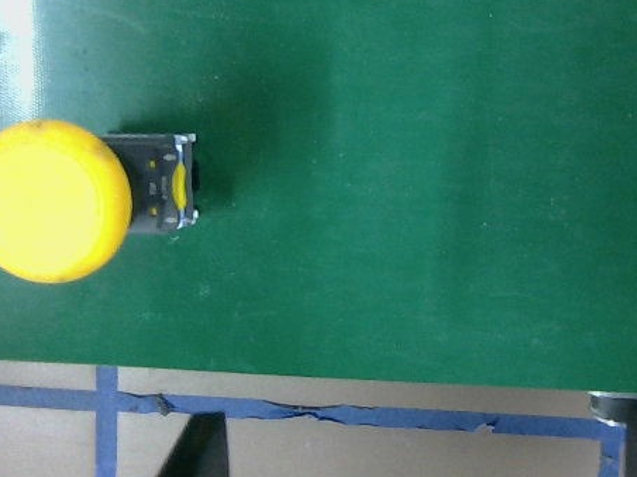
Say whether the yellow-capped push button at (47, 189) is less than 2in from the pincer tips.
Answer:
no
